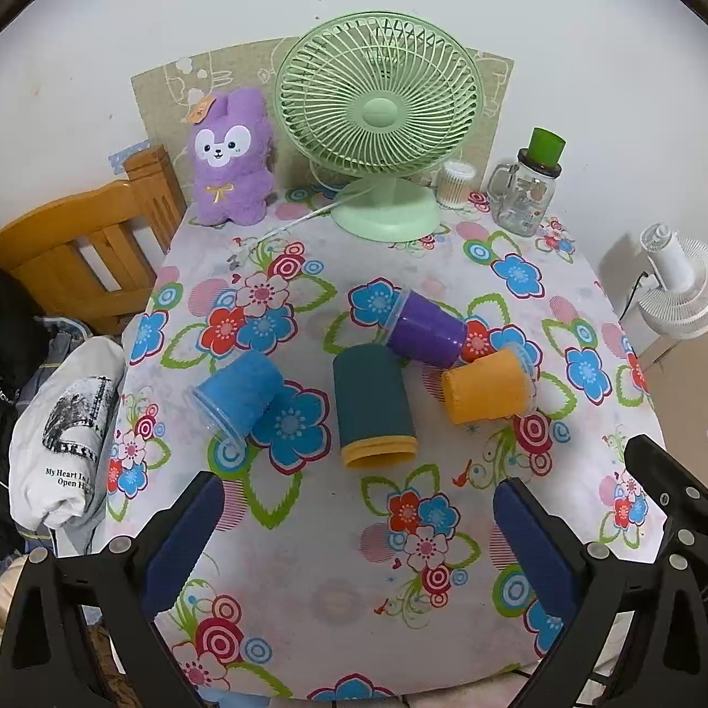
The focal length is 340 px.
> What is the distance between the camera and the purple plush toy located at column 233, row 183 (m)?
Maybe 0.407 m.
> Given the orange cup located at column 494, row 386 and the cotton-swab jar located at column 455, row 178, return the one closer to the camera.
I'd say the orange cup.
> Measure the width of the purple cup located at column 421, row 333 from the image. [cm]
7.9 cm or so.
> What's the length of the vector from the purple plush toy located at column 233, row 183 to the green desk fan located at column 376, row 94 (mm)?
About 267 mm.
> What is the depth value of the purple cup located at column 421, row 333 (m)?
Roughly 0.317 m from the viewpoint.
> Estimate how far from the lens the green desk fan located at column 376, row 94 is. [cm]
Maybe 22.9 cm.
